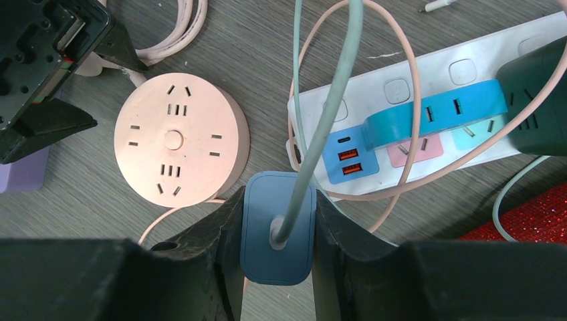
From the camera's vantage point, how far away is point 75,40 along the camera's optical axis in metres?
0.149

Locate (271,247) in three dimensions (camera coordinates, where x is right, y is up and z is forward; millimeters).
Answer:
(-5, -32, 107)

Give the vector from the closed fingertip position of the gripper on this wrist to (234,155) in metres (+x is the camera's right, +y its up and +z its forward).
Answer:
(-0.033, 0.021, 0.059)

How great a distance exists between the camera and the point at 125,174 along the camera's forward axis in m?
0.220

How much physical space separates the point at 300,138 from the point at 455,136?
0.100 meters

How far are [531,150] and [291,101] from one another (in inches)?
5.72

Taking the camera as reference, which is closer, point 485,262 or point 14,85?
point 485,262

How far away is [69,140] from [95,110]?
38mm

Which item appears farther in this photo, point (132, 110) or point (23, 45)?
point (132, 110)

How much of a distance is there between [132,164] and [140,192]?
0.074 ft

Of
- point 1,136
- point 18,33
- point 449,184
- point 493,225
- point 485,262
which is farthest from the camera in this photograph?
point 449,184

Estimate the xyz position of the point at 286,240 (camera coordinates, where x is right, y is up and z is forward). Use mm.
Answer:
(1, -29, 105)

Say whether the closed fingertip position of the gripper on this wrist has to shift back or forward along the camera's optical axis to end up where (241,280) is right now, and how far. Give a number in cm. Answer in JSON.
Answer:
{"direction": "back", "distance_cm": 3.0}

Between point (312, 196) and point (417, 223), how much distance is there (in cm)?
14.0

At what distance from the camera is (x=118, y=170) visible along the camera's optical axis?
254 millimetres

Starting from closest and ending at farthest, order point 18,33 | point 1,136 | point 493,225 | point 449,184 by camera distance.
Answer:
point 18,33 → point 1,136 → point 493,225 → point 449,184

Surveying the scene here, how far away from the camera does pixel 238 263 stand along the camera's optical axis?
113mm

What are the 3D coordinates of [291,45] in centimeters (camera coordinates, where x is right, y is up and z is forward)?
(0.5, 9.2, 22.9)

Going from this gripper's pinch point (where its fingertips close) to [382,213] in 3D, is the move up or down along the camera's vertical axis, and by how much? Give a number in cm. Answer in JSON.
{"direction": "down", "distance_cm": 2.0}

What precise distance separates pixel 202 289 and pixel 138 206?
21.6 cm

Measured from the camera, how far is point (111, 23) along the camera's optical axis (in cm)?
15.3

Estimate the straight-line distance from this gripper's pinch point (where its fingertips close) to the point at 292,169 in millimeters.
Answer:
83

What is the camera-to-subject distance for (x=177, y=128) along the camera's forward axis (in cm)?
21.4

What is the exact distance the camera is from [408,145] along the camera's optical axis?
0.617ft

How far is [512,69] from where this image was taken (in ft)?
0.535

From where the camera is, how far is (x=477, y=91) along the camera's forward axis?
160 millimetres

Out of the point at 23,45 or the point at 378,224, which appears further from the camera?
the point at 378,224
